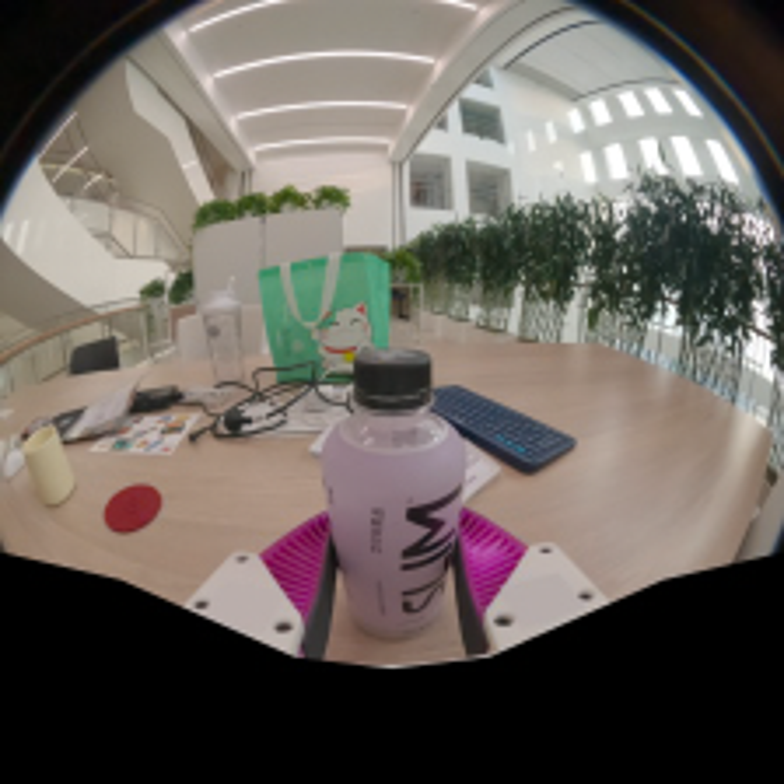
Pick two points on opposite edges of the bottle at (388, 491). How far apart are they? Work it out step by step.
True size: about 4.5 cm
Edges: (327, 491), (460, 491)
Size in pixels = 460 - 327 = 133 px
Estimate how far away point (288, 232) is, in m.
2.563
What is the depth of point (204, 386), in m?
0.631
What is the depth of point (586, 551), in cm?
19.4
